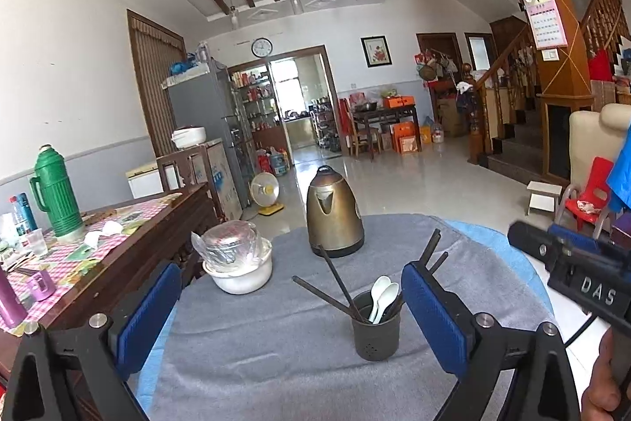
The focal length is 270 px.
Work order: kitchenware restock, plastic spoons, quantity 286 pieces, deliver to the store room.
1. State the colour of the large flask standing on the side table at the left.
The flask is green.
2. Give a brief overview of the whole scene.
A round table covered with a grey cloth stands in a home, holding a kettle, a white bowl with something wrapped in plastic, and a dark cup of utensils. Gripper arms with blue pads reach in from the bottom of the view. Behind the table are a tiled floor, a doorway to another room, a wall clock and a wooden staircase.
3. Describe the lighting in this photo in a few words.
Bright, with daylight from the back.
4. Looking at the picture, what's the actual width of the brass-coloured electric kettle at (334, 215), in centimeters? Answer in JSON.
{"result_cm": 13.7}
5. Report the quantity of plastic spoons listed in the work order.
The work order lists 286 pieces.
